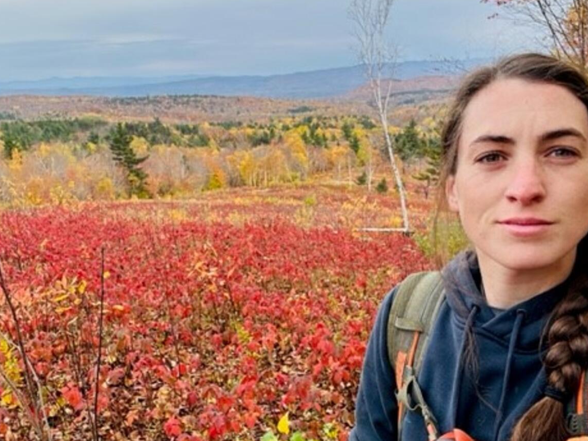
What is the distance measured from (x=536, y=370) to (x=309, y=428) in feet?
9.21

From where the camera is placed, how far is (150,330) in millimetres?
6113

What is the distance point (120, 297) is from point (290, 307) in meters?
2.10

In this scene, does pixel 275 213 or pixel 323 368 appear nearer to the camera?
pixel 323 368

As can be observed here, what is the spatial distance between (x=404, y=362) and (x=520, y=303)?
29 centimetres

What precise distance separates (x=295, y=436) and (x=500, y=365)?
197 cm

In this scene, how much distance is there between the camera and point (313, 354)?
4653 mm

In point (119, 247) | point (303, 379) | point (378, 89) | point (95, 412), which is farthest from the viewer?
point (378, 89)

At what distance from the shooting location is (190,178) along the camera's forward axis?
6478 cm

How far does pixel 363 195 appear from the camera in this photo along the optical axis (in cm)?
3947

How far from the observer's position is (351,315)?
23.1 ft

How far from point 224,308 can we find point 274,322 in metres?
0.78

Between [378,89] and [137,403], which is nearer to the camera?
[137,403]

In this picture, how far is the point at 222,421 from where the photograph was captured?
3.14 m

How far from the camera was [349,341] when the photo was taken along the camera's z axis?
496cm

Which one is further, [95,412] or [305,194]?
[305,194]

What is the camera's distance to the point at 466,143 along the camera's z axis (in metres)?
1.20

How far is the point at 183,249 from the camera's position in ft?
36.1

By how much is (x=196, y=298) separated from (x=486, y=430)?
622cm

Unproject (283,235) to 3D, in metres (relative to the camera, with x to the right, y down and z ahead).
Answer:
(-0.25, 0.36, 13.07)

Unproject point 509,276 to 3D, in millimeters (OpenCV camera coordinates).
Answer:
(424, 111, 1135)

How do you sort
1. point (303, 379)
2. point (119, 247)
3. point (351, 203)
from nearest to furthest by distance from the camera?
1. point (303, 379)
2. point (119, 247)
3. point (351, 203)

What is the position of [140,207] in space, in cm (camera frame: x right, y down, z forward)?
(-633, -55, 2257)
